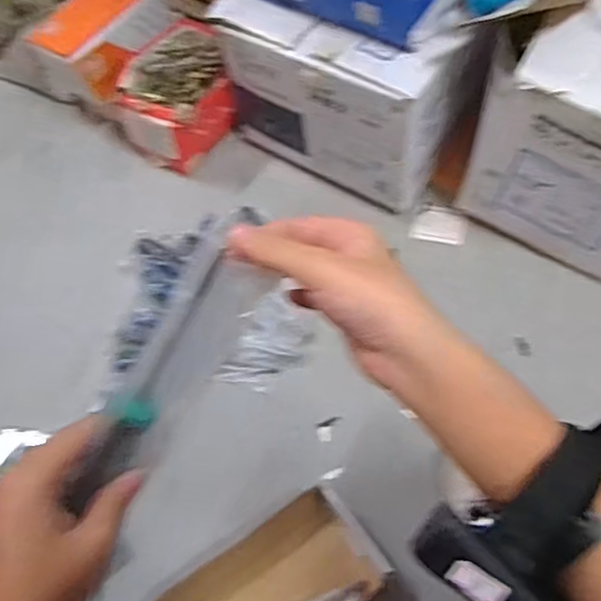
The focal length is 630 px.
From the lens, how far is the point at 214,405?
31.42 inches

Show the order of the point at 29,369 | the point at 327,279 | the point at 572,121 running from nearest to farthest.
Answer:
the point at 327,279, the point at 572,121, the point at 29,369

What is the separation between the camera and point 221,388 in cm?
80.2

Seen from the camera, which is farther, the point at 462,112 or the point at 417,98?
the point at 462,112

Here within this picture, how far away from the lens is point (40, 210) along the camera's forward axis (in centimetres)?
112.7

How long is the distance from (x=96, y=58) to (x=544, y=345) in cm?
73.0

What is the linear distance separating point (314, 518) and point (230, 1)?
0.655m

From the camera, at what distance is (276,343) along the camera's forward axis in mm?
799

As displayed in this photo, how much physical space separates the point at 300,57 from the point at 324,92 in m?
0.050

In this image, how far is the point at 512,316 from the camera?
0.810 metres

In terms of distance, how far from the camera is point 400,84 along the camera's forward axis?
2.413 feet

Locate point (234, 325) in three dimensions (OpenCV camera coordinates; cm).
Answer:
(-3.3, 1.3, 32.5)

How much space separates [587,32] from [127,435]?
2.046 ft

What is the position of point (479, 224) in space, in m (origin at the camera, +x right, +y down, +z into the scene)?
(0.259, -0.110, 0.885)

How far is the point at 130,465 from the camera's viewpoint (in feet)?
1.119

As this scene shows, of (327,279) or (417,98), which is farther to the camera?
(417,98)

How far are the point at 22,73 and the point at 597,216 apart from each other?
89.9 centimetres

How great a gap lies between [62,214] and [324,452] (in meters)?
0.653

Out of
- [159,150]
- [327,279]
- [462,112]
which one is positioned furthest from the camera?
[159,150]

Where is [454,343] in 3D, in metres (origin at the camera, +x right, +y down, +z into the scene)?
(0.071, 0.020, 0.284)

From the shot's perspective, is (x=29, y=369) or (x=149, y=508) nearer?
(x=149, y=508)

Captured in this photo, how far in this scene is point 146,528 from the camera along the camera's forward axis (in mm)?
739

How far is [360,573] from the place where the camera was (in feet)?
2.294
